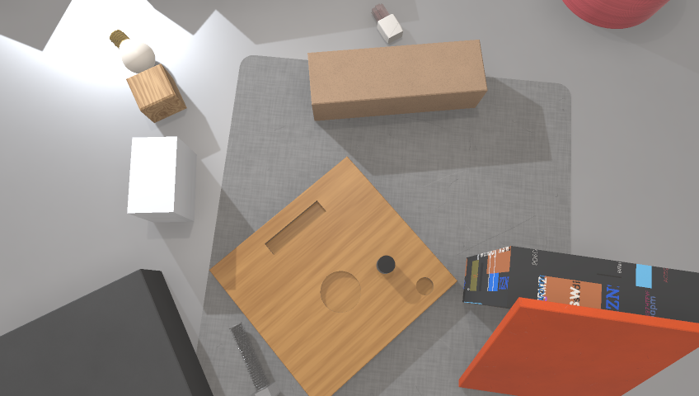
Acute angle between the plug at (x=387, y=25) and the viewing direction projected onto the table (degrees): 33
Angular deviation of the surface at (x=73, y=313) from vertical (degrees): 90
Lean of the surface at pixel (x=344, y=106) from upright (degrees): 1
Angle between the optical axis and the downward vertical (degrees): 11
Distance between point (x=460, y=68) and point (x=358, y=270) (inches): 7
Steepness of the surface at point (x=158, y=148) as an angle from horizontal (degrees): 0
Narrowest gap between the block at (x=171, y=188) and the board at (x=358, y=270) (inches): 2
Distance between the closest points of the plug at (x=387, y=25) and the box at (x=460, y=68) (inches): 1
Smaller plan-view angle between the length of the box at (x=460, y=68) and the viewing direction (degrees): 81
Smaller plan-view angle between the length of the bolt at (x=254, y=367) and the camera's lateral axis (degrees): 63
